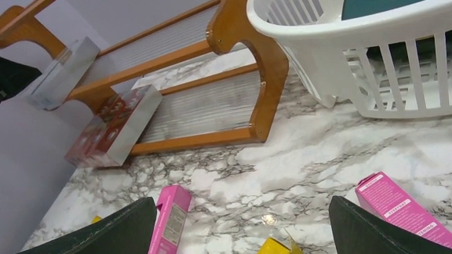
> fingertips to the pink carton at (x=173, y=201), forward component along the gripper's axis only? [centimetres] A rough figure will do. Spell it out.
seventeen centimetres
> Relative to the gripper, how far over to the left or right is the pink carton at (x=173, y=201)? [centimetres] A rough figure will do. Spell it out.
left by eleven centimetres
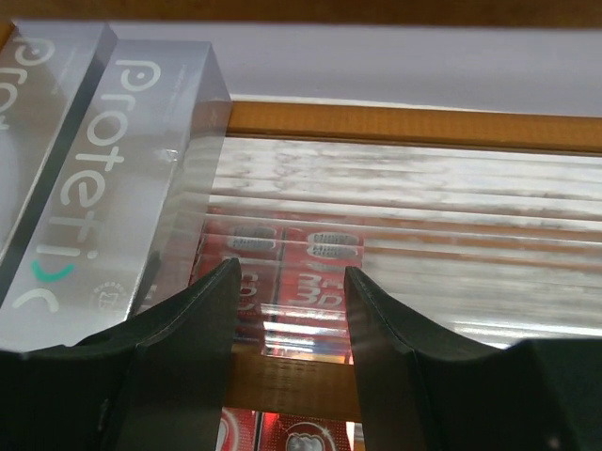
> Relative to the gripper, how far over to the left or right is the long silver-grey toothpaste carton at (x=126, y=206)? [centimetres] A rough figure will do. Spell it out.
left by six centimetres
